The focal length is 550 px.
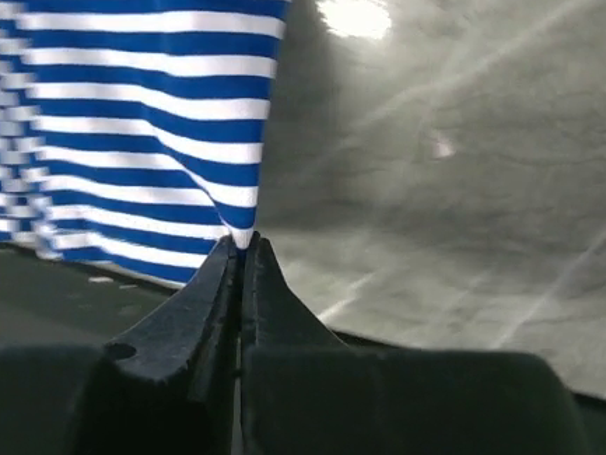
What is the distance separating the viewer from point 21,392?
0.105 feet

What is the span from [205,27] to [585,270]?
11.6 centimetres

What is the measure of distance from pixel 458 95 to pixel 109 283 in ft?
0.513

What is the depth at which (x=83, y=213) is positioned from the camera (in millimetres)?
178

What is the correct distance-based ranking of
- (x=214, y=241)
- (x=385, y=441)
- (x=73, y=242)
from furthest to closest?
1. (x=73, y=242)
2. (x=214, y=241)
3. (x=385, y=441)

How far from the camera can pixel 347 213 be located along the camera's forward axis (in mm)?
165

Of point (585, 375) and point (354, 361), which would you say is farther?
point (585, 375)

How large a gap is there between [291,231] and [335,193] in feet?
0.071

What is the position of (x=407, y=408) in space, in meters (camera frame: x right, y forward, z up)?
(0.006, 0.033, -0.010)

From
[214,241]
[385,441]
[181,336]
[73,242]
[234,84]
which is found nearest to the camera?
[385,441]

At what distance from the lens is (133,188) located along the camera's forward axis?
167 mm

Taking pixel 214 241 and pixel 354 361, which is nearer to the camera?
pixel 354 361

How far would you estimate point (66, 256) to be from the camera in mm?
191

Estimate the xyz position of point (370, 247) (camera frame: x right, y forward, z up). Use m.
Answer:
(0.020, 0.169, -0.006)

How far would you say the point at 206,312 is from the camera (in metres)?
0.094

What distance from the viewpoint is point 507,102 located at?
0.433 feet

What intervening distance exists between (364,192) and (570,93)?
0.189 ft

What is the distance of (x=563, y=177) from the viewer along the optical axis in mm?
138

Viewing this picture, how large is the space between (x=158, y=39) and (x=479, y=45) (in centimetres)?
8.0

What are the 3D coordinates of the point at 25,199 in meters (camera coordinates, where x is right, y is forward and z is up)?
(-0.096, 0.184, 0.010)

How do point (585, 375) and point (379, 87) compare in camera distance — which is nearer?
point (379, 87)

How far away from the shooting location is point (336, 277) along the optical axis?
0.180 metres
